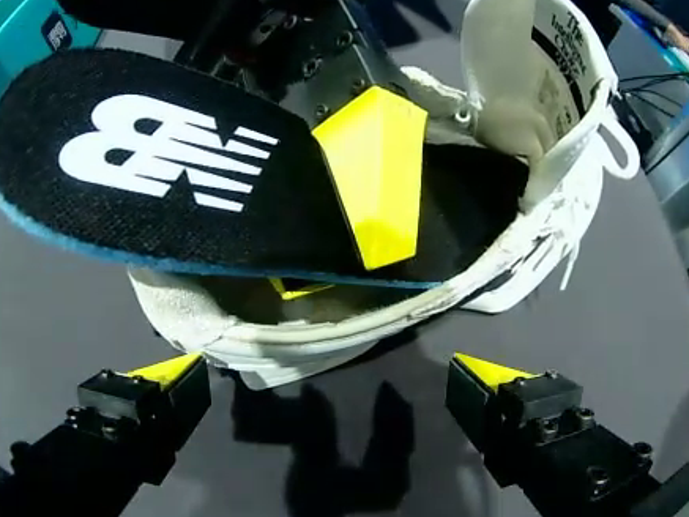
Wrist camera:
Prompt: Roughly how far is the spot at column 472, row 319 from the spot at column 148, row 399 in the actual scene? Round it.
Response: ~18 cm

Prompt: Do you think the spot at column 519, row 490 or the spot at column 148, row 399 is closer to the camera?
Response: The spot at column 148, row 399 sits closer.

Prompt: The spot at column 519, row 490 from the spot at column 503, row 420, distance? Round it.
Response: About 16 cm, straight-line.

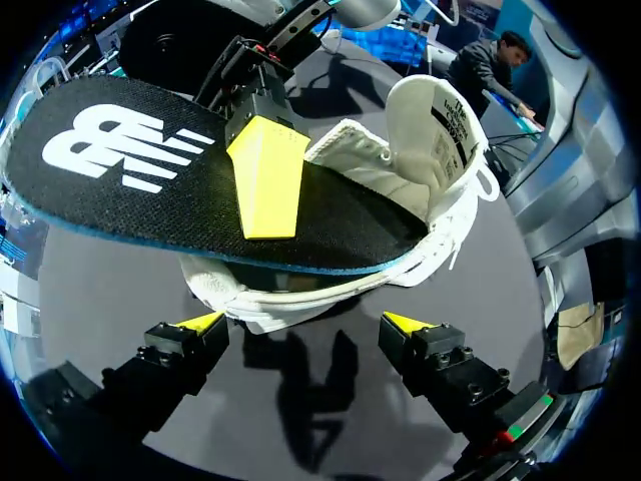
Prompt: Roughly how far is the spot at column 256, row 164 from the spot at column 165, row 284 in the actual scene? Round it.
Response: ~20 cm

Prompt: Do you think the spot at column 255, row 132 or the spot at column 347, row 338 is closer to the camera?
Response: The spot at column 255, row 132 sits closer.

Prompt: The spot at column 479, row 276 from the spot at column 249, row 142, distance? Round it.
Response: About 28 cm, straight-line.

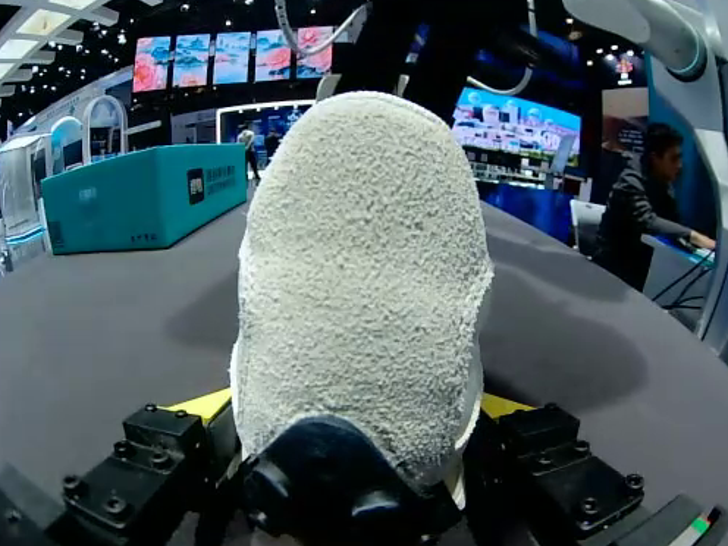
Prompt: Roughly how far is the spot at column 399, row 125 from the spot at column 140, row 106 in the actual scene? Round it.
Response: ~667 cm

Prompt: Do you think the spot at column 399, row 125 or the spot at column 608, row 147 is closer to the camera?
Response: The spot at column 399, row 125 sits closer.

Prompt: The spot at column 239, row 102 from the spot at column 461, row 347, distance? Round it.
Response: About 582 cm, straight-line.

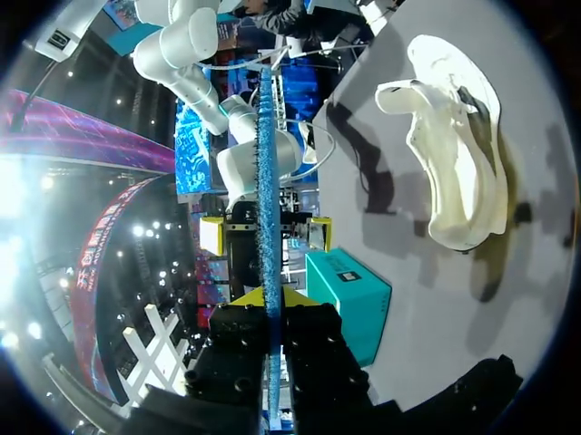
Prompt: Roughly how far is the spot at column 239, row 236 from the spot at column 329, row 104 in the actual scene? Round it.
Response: ~69 cm

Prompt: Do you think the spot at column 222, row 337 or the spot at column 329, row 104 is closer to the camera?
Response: The spot at column 222, row 337 sits closer.

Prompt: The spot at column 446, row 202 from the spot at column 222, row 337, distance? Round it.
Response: About 23 cm, straight-line.

